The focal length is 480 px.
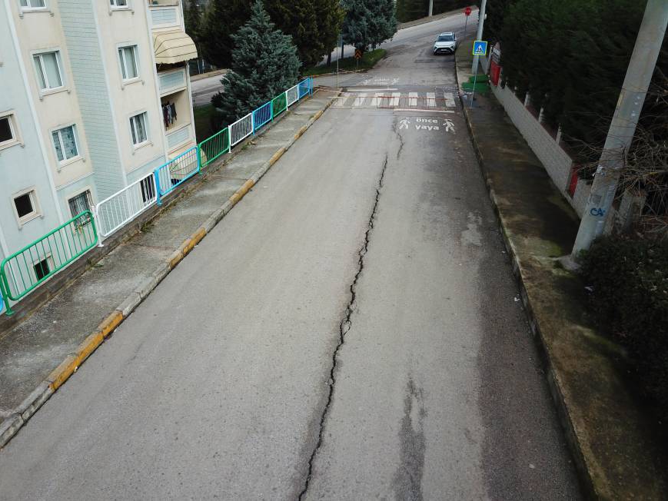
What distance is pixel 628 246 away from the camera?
7301 millimetres

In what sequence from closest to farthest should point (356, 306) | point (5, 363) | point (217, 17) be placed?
point (5, 363) → point (356, 306) → point (217, 17)

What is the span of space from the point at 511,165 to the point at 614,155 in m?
7.12

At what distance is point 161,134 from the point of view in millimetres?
20728

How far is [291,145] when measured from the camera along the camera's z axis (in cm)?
1744

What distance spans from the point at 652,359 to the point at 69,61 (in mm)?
18298

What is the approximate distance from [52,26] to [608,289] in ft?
57.1

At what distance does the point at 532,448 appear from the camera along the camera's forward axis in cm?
567

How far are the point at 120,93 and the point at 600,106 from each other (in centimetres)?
1566

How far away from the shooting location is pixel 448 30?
54542mm

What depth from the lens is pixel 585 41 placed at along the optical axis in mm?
9708

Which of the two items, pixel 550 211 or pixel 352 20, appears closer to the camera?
pixel 550 211

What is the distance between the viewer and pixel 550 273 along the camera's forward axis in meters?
8.82

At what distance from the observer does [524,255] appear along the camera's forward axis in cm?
947

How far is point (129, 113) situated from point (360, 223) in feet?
38.3

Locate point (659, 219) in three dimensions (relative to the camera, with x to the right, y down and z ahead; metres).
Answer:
(4.96, -0.47, 7.28)

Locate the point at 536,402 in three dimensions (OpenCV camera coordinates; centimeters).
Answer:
(267, 201, 633)

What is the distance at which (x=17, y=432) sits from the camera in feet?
19.2

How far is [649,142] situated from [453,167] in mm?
7679

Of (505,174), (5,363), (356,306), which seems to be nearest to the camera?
(5,363)

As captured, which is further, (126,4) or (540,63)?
(126,4)

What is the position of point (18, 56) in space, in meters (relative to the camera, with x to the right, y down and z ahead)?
(-9.09, -5.60, 13.80)

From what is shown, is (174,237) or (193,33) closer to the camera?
(174,237)
